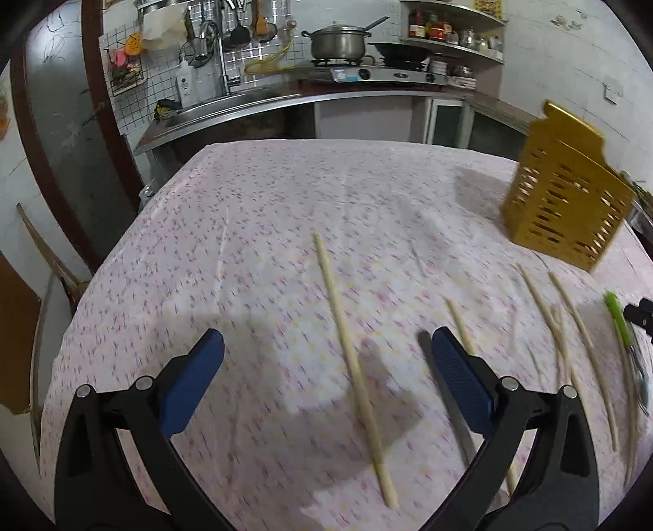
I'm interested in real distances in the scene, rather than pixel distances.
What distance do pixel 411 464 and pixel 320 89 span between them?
1.047 m

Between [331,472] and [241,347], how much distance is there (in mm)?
101

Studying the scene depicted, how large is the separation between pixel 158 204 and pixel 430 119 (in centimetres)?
123.0

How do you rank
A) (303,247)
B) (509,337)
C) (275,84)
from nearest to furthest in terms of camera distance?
(509,337)
(303,247)
(275,84)

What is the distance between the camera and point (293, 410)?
0.429 ft

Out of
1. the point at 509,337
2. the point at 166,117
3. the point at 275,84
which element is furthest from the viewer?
the point at 275,84

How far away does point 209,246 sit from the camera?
225mm

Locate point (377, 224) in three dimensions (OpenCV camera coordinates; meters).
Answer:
(0.050, -0.036, 0.241)

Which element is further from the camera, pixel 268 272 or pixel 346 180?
pixel 346 180

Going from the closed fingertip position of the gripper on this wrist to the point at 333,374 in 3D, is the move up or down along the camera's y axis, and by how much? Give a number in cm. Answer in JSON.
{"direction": "down", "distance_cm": 3.6}

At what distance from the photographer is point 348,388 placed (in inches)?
5.52

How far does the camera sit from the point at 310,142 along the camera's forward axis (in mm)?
398

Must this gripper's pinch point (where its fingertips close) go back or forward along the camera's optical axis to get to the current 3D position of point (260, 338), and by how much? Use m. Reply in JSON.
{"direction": "forward", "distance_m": 0.034}

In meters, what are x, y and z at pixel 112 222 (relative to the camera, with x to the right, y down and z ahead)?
(-1.283, -0.230, 1.099)

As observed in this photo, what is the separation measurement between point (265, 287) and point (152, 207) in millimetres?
220

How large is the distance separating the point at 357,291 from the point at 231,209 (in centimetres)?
16.8

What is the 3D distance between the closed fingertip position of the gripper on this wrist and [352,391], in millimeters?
48

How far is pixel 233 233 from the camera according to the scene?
23.6 cm

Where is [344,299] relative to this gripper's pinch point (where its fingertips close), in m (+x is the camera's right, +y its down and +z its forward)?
(0.014, -0.006, 0.054)

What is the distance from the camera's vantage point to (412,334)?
16.3 centimetres

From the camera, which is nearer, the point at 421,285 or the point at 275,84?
the point at 421,285

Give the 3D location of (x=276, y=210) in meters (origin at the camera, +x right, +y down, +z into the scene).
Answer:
(-0.053, -0.054, 0.261)

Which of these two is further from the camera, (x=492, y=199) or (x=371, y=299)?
(x=492, y=199)

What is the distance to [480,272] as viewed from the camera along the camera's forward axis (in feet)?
0.646

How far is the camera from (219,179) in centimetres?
31.3

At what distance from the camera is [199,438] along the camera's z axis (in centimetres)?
11.3

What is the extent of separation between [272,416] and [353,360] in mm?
62
